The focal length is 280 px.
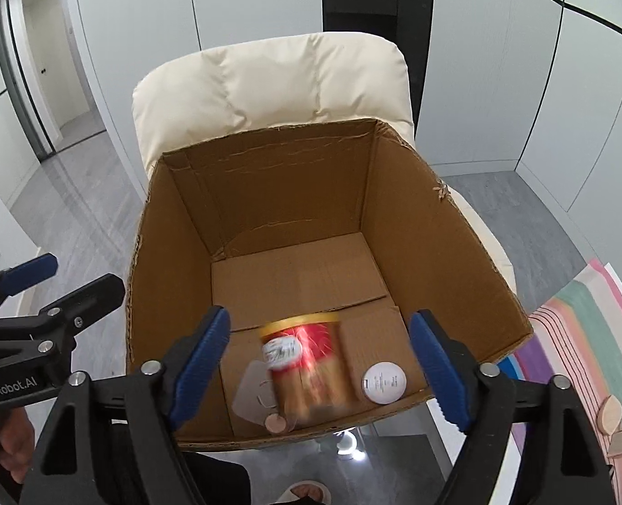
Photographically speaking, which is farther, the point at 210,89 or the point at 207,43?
the point at 207,43

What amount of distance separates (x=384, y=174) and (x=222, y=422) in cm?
36.9

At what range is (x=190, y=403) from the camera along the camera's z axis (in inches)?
2.82

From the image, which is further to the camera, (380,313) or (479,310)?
(380,313)

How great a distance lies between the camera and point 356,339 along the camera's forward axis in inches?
14.66

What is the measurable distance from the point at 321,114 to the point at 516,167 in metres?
1.41

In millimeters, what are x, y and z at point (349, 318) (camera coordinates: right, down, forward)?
(54, 95, 392)

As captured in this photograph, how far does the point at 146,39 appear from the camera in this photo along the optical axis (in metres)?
0.55

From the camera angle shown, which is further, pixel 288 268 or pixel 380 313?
pixel 288 268

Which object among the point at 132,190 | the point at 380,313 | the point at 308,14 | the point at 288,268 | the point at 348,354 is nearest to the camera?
the point at 348,354

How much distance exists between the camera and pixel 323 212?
439 millimetres

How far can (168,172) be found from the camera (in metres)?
0.30

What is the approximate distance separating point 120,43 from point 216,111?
0.58m

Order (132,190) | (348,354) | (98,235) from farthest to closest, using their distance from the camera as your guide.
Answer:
1. (132,190)
2. (98,235)
3. (348,354)

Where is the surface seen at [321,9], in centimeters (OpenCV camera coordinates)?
(2.7, -71.4, 59.6)

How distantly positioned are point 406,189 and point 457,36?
0.89 metres

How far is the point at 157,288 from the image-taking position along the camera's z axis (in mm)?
229

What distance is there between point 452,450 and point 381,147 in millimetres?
386

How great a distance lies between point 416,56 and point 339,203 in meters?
0.75

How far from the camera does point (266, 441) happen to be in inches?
4.98

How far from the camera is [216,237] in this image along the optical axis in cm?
42.2

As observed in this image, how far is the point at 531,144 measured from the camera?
3.533 ft

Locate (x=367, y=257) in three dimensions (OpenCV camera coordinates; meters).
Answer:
(0.091, 0.009, 0.452)
